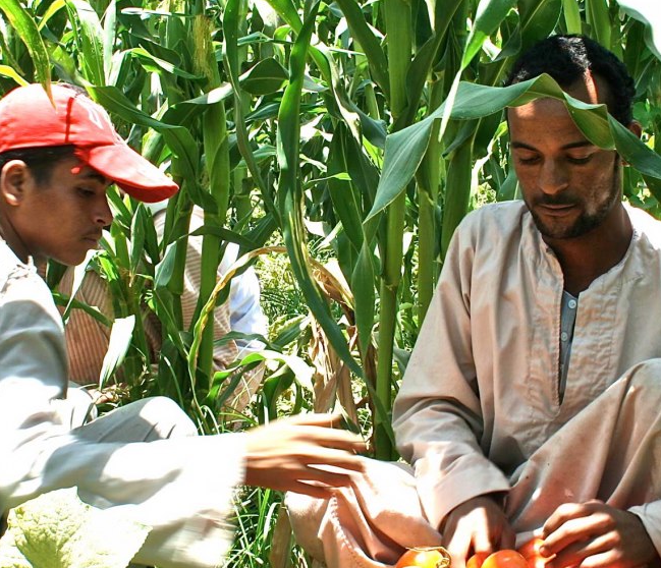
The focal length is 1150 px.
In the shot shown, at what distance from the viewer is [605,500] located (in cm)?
221

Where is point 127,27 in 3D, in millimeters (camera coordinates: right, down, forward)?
(-482, -609, 2724)

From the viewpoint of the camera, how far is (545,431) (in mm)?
2303

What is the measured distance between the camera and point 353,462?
173cm

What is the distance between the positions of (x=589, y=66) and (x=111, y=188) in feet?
3.95

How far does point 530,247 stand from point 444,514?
58cm

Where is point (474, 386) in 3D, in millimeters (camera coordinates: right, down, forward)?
(308, 220, 2459)

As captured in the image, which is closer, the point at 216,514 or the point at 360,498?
the point at 216,514

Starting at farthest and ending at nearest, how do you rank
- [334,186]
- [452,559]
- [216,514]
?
[334,186]
[452,559]
[216,514]

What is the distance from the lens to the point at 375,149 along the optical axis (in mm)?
2658

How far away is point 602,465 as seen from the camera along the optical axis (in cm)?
213

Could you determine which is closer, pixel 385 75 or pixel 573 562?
pixel 573 562

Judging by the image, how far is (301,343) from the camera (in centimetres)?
312

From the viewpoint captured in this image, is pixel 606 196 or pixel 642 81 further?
pixel 642 81

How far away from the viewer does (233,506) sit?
179 centimetres

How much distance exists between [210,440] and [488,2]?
0.79m

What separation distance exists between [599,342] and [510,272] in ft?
0.80

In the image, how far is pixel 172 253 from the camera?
2.77 m

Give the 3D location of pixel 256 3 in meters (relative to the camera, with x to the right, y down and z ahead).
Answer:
(-0.18, -0.68, 2.79)

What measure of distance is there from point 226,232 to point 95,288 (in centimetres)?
75

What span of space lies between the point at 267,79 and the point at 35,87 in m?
0.62

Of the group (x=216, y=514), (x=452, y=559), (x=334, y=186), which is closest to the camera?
(x=216, y=514)

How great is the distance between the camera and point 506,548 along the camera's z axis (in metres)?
2.18
